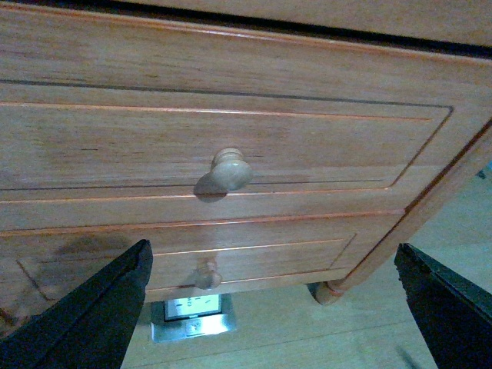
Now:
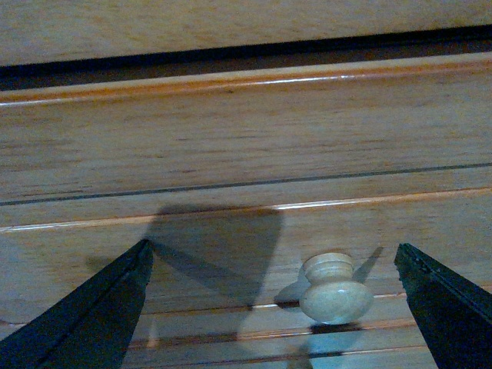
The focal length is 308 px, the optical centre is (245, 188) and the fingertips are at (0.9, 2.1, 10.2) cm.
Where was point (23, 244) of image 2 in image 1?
[28, 118]
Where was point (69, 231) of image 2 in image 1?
[67, 110]
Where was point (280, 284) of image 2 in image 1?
[199, 173]
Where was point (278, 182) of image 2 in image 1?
[202, 92]
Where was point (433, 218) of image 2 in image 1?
[288, 130]
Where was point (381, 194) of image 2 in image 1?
[258, 109]
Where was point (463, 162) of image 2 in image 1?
[299, 94]
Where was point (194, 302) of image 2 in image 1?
[138, 183]
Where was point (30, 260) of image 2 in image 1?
[28, 132]
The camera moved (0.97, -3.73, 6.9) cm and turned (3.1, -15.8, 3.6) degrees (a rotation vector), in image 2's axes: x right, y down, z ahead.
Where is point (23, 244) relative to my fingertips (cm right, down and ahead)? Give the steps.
Match in image 1: (28, 118)
Lens distortion: small
With the camera's turn undone = (28, 118) rotated by (-3.1, 15.8, -3.6) degrees = (135, 153)
Shift in x = 135 - 23 = 112 px
Pixels from centre = 135 - 245 = -110 px
Depth = (focal length · move right - pixels from centre · move ahead) / shift = (308 · 0.97 - (-110) · 6.9) / 112 = (298.76 - (-759)) / 112 = 1057.76 / 112 = 9.4 cm
Right of the camera = (x - centre x) · depth / focal length = (23 - 245) · 9.4 / 308 = -6.8 cm
Down from the camera = (y - centre y) · depth / focal length = (244 - 188) · 9.4 / 308 = 1.7 cm
From the fingertips = (right, down, depth) - fingertips = (-6.8, 1.7, 9.4) - (0.9, 2.1, 10.2) = (-7.7, -0.4, -0.8) cm
Between the fingers? no
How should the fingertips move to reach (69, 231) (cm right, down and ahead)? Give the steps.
Match in image 1: (67, 110)
Lens distortion: small
With the camera's turn undone = (67, 110) rotated by (-3.1, 15.8, -3.6) degrees = (165, 142)
Shift in x = 165 - 69 = 96 px
Pixels from centre = 165 - 245 = -80 px
Depth = (focal length · move right - pixels from centre · move ahead) / shift = (308 · 0.97 - (-80) · 6.9) / 96 = (298.76 - (-552)) / 96 = 850.76 / 96 = 8.9 cm
Right of the camera = (x - centre x) · depth / focal length = (69 - 245) · 8.9 / 308 = -5.1 cm
Down from the camera = (y - centre y) · depth / focal length = (231 - 188) · 8.9 / 308 = 1.2 cm
From the fingertips = (right, down, depth) - fingertips = (-5.1, 1.2, 8.9) - (0.9, 2.1, 10.2) = (-6.0, -0.9, -1.3) cm
Between the fingers? no
